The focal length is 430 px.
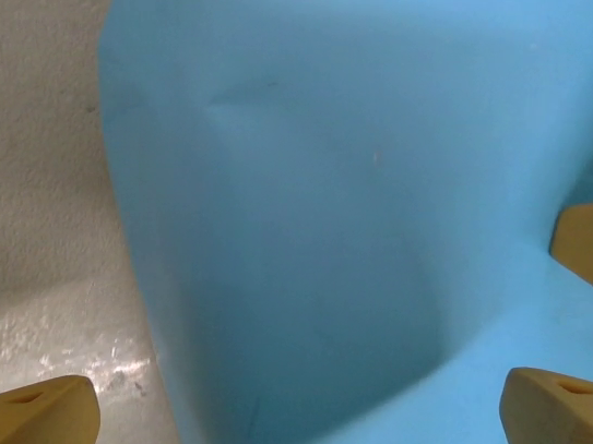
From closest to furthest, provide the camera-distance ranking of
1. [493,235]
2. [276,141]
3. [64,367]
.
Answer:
[276,141] → [493,235] → [64,367]

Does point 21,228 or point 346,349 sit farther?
point 21,228

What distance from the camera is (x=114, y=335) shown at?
13.0 centimetres

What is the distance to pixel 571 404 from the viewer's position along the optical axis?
7.2 cm

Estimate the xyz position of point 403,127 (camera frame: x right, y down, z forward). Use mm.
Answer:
(20, -18, 80)

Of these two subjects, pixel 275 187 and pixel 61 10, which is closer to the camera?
pixel 275 187

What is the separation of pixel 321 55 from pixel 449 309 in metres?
0.063

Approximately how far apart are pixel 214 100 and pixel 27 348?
0.335ft

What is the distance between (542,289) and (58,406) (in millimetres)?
120

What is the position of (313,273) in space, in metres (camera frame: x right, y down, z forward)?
(0.003, 0.009, 0.075)

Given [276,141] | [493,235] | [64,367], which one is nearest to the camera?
[276,141]

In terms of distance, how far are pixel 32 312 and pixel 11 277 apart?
12 mm

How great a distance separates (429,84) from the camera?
0.081m

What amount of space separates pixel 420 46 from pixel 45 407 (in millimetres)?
95

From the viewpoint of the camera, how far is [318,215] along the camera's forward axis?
73mm

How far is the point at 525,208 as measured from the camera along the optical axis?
0.105m

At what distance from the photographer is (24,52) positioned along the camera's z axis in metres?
0.106

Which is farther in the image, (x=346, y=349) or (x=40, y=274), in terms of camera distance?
(x=40, y=274)

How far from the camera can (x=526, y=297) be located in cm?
11.3

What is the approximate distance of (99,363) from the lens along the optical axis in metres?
0.129

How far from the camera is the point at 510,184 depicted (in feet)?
0.329

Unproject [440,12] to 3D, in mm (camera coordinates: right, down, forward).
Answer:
(27, -39, 79)
